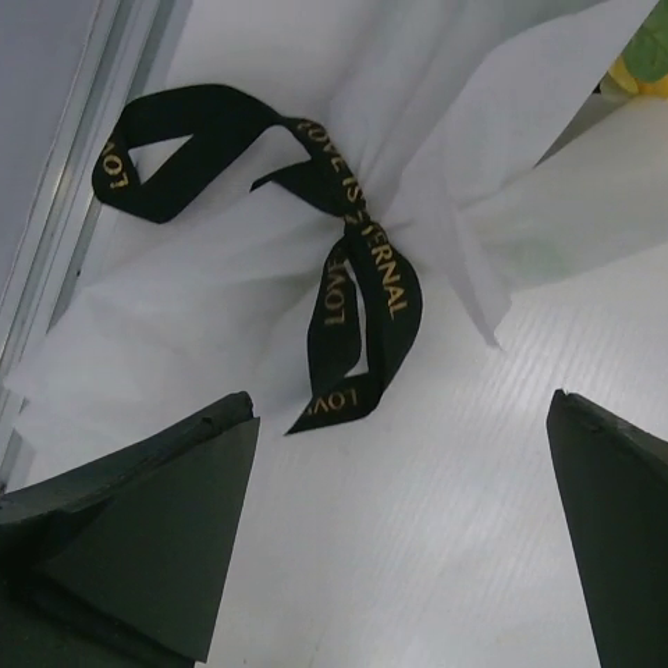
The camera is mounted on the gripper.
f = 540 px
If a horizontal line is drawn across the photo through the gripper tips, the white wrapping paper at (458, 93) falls above it.
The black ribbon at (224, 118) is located 8.9 inches from the end effector's fingertips.
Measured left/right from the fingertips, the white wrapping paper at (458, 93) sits 1.0 inches right.
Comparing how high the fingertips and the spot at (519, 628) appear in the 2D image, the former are higher.
